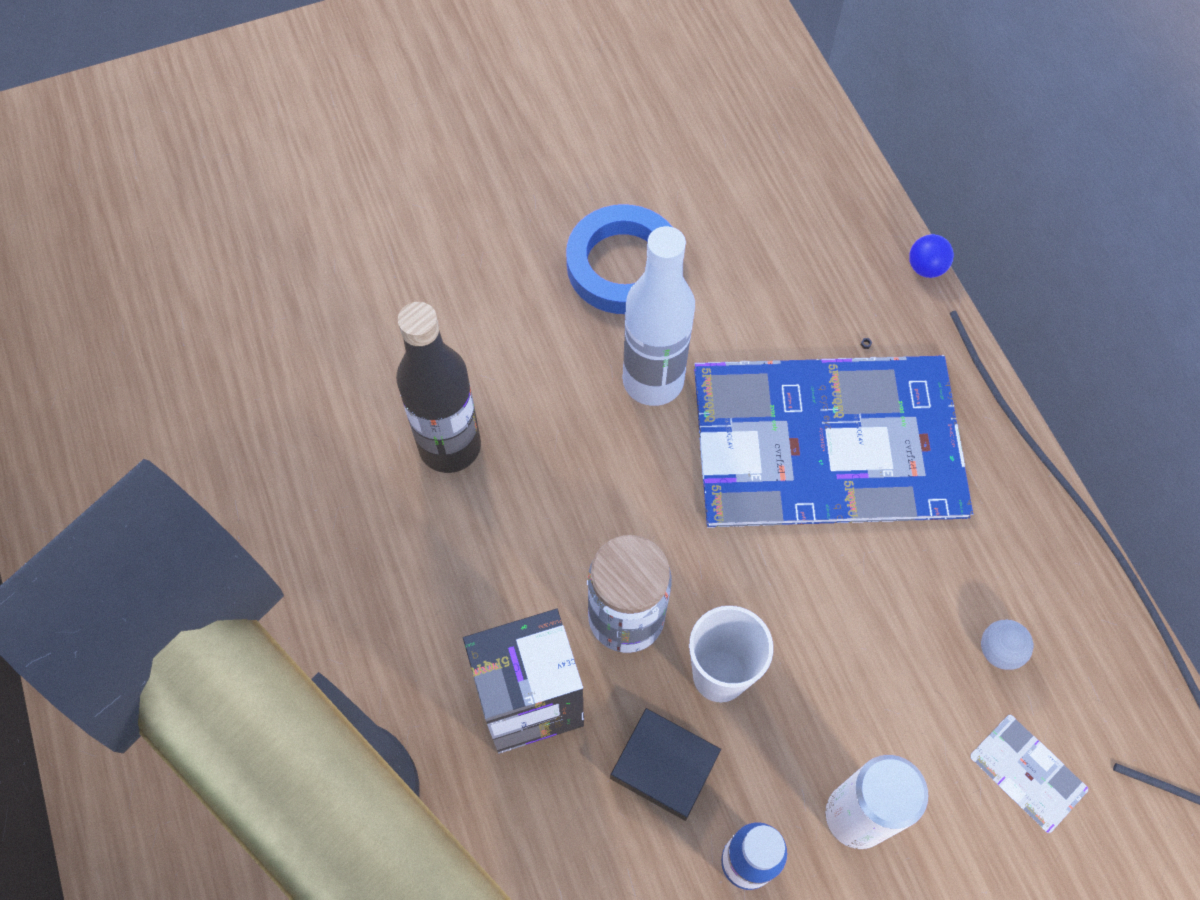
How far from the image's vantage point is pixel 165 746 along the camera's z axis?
481mm

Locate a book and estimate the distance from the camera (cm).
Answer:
[829,442], 113.1 cm

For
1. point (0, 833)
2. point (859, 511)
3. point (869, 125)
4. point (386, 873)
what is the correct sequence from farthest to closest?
point (869, 125) > point (859, 511) > point (0, 833) > point (386, 873)

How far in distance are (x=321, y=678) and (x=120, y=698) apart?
15.33 inches

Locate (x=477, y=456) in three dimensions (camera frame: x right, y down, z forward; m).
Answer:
(-0.116, 0.006, 1.134)

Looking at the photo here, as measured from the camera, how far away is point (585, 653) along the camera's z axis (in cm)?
105.6

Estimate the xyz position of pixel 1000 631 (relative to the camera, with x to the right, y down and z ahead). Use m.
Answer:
(0.342, 0.155, 1.026)

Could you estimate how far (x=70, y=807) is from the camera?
3.277ft

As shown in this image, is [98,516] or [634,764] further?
[634,764]

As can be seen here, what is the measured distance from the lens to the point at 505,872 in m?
0.98

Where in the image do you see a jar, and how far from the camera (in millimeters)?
(628, 593), 948 millimeters

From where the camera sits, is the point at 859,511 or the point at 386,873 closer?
the point at 386,873

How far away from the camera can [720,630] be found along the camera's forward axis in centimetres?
101.1

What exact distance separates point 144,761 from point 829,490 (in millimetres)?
646

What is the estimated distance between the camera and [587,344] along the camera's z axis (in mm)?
1186

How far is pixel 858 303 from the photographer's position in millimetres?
1207

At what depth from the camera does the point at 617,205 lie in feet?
4.02

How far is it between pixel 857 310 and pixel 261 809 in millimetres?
875

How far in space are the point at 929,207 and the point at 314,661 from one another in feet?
3.62
